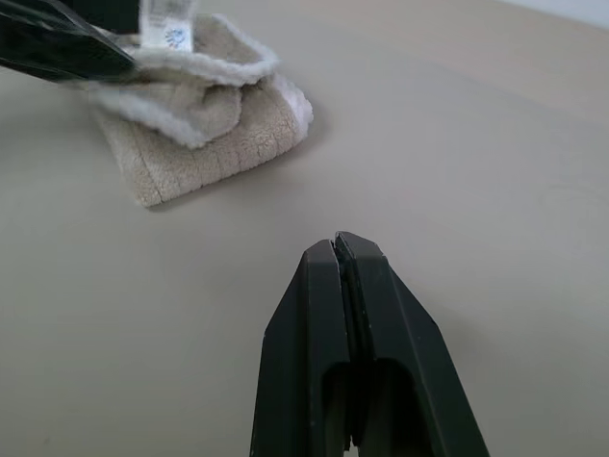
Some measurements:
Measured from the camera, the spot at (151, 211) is 7 inches away.
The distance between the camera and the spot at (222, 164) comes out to 8 inches.
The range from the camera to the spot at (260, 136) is 8 inches.
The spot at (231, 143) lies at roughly 8 inches from the camera.
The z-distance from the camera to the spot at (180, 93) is 7 inches.
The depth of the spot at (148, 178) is 7 inches.
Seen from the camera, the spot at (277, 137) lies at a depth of 8 inches.
